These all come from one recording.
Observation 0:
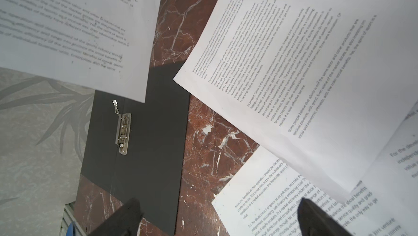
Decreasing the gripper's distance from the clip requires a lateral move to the left.
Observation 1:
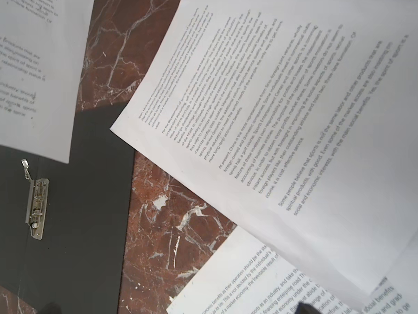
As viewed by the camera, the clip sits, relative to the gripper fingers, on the left.
